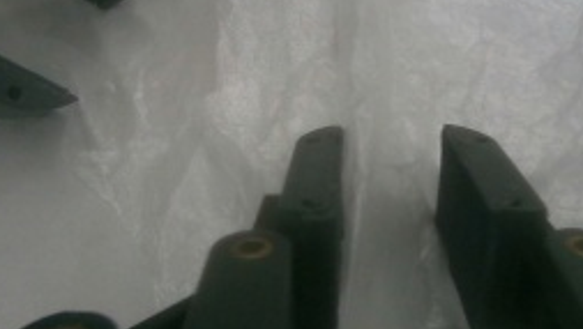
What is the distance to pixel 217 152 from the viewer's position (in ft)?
0.341

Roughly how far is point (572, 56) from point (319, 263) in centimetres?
8.9

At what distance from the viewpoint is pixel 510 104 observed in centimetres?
9.9

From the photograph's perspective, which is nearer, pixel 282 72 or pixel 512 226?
pixel 512 226

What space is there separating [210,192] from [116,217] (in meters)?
0.027

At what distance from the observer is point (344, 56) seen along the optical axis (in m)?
0.111

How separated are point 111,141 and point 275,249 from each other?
0.073 metres

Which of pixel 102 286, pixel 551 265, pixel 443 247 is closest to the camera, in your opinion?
pixel 551 265

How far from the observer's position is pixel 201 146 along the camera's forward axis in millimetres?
107

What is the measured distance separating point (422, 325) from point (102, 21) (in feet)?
0.360

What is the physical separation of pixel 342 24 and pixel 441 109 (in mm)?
32

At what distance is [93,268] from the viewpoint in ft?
0.381

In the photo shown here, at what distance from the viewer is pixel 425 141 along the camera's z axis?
0.099 metres

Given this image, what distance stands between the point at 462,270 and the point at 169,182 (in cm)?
7.0

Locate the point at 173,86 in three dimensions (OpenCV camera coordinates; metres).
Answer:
(-0.029, -0.020, 0.128)

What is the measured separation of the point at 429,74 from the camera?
0.106 metres

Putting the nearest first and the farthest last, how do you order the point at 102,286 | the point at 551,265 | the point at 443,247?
the point at 551,265 → the point at 443,247 → the point at 102,286

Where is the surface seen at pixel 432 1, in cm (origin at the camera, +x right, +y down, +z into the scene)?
(3.4, -3.9, 11.5)

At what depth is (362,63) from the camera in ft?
0.358

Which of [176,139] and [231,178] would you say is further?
[176,139]

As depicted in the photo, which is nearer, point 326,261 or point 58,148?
point 326,261

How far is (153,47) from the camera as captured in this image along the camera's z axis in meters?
0.132

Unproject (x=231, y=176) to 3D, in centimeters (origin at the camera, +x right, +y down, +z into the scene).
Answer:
(-1.2, 0.2, 10.2)
